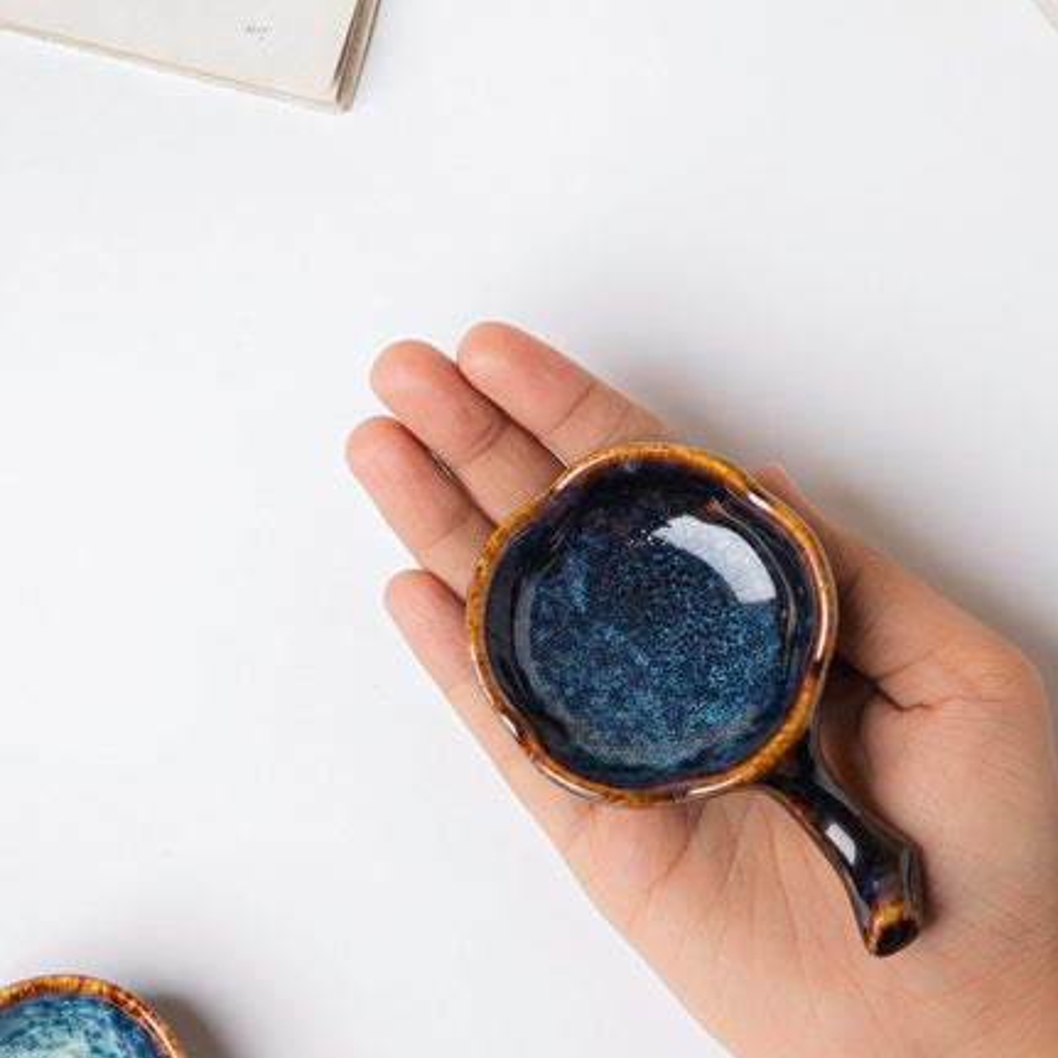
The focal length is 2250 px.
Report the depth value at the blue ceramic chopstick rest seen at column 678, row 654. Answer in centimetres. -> 41.8 centimetres
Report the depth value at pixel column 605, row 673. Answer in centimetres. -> 41.7 centimetres
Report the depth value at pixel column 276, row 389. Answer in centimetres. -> 44.1 centimetres
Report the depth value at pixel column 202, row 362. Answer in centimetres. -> 44.1 centimetres
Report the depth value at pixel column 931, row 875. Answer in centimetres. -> 41.6 centimetres
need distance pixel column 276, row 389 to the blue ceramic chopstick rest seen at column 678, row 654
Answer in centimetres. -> 9.8 centimetres
